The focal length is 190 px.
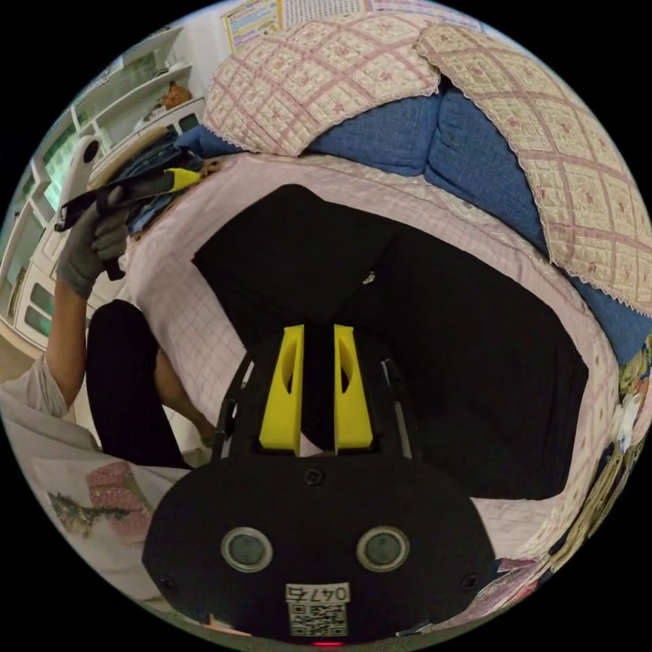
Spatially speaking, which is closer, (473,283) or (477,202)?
(473,283)

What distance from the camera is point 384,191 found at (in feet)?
1.742

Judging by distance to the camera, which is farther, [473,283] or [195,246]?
[195,246]

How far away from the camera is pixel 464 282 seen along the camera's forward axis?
35.5 centimetres

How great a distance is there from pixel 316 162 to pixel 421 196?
481 mm

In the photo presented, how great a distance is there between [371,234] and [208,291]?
438mm

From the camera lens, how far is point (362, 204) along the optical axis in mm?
507

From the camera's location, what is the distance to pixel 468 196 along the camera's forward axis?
0.478m

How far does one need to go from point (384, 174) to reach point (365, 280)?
1.903 ft

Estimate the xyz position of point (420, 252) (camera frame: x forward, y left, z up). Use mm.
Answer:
(391, -209, 184)

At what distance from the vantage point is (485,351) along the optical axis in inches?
12.02

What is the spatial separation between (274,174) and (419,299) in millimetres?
784

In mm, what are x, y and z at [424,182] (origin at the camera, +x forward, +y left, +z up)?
(566, -381, 595)

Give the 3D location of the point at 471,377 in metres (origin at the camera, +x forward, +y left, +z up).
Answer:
(0.292, -0.262, -0.084)

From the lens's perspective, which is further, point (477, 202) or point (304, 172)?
point (304, 172)

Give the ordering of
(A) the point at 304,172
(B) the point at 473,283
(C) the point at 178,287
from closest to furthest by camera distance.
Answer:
(B) the point at 473,283 < (C) the point at 178,287 < (A) the point at 304,172

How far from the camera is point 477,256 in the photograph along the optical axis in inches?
16.18

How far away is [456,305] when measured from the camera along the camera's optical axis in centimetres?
34.2

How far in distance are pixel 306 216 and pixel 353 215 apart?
12.7 cm

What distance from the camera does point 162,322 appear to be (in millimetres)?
436

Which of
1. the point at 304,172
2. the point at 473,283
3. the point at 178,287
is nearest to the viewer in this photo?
the point at 473,283

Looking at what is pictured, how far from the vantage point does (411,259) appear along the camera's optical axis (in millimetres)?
385

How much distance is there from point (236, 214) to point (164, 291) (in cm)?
35.4
